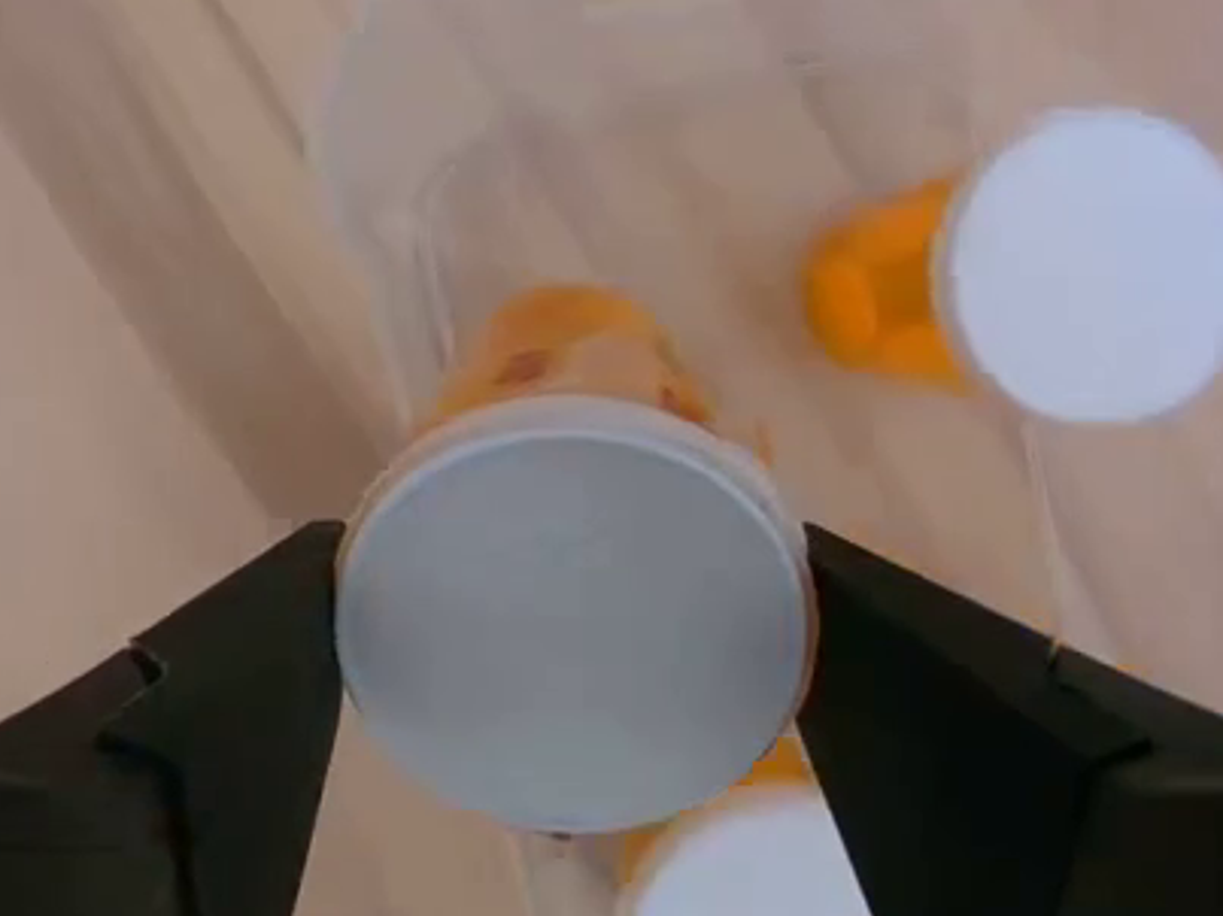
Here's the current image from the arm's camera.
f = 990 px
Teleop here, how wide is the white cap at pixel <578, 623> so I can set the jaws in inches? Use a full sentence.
Edge to edge, the white cap at pixel <578, 623> spans 1.7 inches.
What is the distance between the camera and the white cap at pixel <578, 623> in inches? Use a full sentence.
In camera coordinates, the white cap at pixel <578, 623> has a depth of 3.5 inches.
